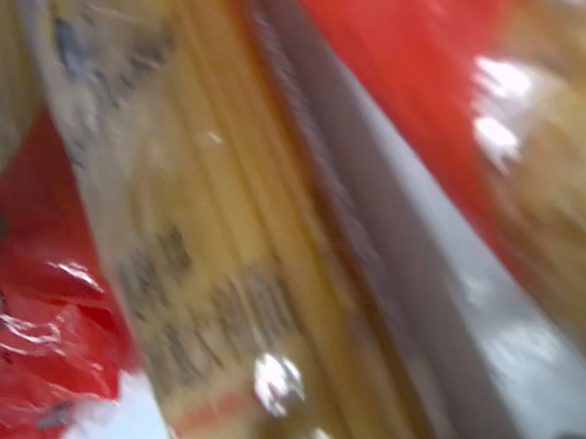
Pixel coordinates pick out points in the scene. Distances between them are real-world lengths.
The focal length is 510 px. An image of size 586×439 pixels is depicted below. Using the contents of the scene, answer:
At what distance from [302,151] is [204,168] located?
0.019 metres

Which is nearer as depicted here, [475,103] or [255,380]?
[475,103]

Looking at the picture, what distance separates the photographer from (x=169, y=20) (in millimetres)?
106

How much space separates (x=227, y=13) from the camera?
10.5cm

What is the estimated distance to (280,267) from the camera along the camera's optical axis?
3.79 inches

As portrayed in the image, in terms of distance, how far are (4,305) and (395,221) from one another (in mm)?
148

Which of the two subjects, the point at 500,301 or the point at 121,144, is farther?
the point at 121,144

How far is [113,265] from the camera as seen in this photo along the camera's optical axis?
13.3 cm

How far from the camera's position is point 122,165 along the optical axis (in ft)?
0.399

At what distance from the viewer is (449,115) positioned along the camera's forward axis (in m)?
0.060

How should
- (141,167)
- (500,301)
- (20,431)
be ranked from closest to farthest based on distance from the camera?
(500,301) → (141,167) → (20,431)

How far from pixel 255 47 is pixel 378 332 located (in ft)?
0.193

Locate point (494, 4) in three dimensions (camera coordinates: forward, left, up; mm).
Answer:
(51, -22, 22)

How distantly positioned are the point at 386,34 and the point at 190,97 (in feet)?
0.172

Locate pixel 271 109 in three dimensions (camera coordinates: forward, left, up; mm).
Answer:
(102, 4, 21)

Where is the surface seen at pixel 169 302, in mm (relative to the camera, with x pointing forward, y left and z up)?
(117, 25, -16)

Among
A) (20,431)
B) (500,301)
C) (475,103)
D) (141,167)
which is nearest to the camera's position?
(475,103)

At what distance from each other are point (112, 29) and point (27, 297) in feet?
0.356

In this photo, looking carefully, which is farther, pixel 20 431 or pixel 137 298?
pixel 20 431

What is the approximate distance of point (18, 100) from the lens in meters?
0.190

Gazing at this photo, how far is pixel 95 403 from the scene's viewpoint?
8.88 inches

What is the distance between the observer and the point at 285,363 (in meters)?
0.096
